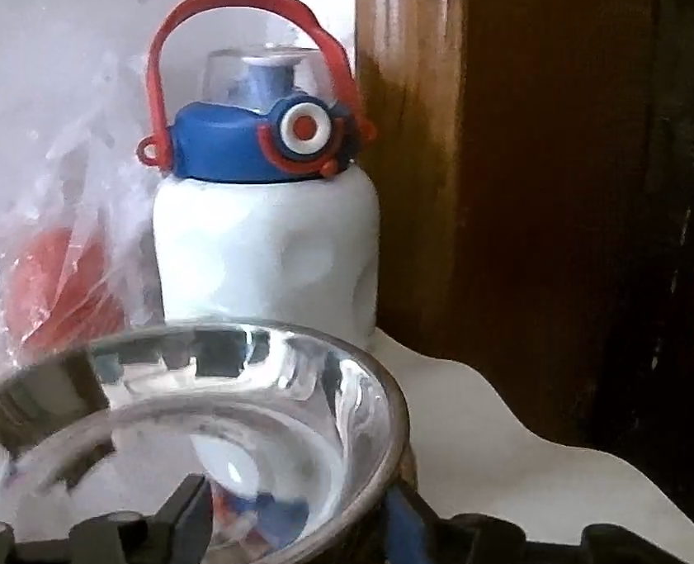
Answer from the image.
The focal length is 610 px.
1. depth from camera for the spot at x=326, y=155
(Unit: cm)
25.8
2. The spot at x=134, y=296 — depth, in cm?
29.7
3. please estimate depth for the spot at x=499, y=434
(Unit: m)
0.255
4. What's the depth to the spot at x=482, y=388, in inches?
11.4
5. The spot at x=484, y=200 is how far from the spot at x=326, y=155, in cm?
11.1
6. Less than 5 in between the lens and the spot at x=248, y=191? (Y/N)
N
